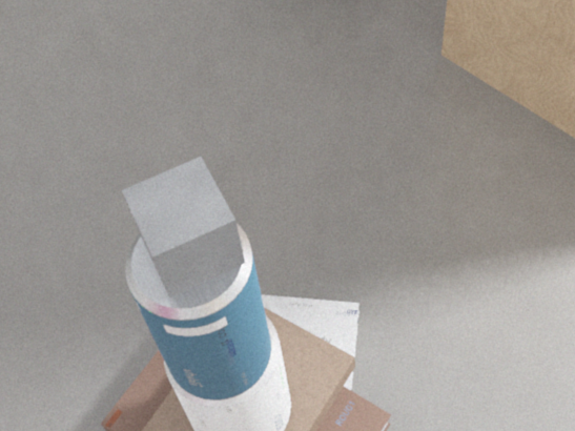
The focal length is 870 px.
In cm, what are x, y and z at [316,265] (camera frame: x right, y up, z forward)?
(2.6, -4.4, 77.2)

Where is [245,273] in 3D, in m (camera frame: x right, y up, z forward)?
(-0.021, -0.030, 0.444)

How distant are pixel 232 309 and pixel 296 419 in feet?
0.723

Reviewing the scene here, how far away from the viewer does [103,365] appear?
73.7 cm

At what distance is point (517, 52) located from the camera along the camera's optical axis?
80.4 cm

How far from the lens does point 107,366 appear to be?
28.97 inches

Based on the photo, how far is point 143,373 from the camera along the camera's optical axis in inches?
27.18

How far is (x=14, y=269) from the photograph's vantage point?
793 mm

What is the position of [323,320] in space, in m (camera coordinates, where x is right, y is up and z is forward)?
(0.030, -0.087, 0.727)

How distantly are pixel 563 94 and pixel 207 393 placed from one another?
46.1cm

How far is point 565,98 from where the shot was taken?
79.8 centimetres

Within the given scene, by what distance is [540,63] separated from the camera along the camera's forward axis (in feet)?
2.595

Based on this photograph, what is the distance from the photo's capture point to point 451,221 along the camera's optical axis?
2.580 ft

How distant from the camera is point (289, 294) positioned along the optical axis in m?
0.759

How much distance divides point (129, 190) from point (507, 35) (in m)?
0.493

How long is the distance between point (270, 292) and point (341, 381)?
5.19 inches
